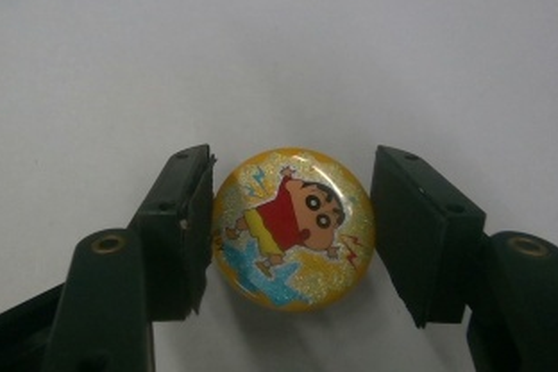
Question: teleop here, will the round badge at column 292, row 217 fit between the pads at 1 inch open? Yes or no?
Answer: no

